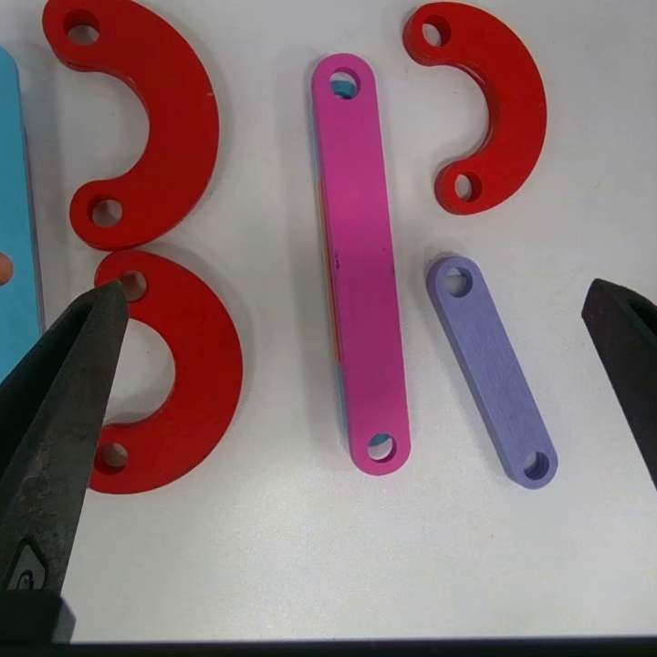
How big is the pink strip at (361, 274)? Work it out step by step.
Physical size: about 13.3 cm
Endpoints: (340, 54), (381, 473)
Size in the image = sqrt((381 - 340)^2 + (473 - 54)^2) = 421 px
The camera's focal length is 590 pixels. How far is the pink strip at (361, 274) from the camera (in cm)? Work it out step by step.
Distance = focal length * physical size / size in the image = 590 * 13.3 / 421 = 18.6 cm
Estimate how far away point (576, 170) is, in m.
0.212
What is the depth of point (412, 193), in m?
0.198
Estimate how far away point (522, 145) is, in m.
0.198
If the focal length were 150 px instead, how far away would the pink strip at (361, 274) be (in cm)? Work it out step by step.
Distance = focal length * physical size / size in the image = 150 * 13.3 / 421 = 4.7 cm
